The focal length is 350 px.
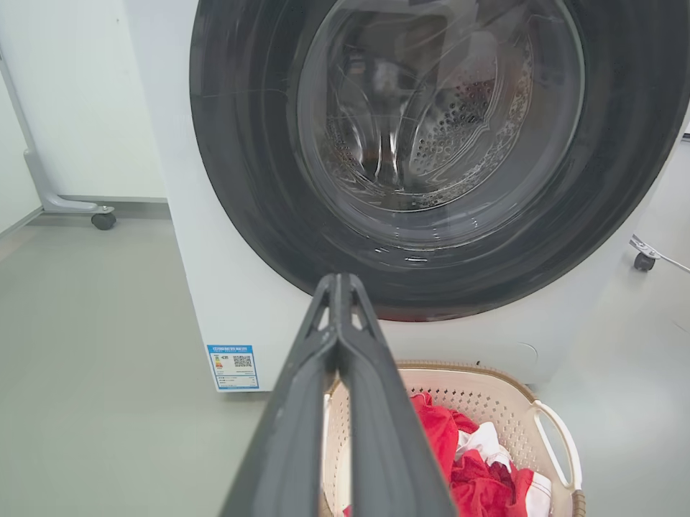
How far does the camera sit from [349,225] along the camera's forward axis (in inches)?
17.33

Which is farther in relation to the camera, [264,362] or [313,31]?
[264,362]

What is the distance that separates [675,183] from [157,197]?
93.98 inches

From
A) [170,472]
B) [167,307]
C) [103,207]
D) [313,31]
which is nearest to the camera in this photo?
[313,31]

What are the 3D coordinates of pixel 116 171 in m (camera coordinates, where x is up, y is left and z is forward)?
(0.274, 0.719, 1.084)

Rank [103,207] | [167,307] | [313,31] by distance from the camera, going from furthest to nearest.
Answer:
[103,207]
[167,307]
[313,31]

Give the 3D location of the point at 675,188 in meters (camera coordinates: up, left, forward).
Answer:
(0.343, -1.615, 1.699)

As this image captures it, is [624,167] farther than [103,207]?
No

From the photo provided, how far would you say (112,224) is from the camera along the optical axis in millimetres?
1127

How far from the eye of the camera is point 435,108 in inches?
16.23

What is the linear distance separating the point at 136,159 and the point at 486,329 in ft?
3.557

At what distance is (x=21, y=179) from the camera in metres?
1.012

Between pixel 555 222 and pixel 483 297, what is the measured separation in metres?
0.125

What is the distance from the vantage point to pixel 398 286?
0.454 metres

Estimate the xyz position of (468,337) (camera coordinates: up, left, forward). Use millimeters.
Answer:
(-124, -194, 551)

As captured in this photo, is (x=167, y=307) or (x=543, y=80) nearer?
(x=543, y=80)

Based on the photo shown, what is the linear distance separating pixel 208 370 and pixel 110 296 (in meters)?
0.363

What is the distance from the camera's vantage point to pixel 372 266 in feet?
1.464

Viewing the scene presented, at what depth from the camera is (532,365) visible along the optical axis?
1.988 ft

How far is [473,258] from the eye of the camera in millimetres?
452

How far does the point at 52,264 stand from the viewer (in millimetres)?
915

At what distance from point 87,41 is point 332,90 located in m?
0.915

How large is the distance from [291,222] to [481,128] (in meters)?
0.251
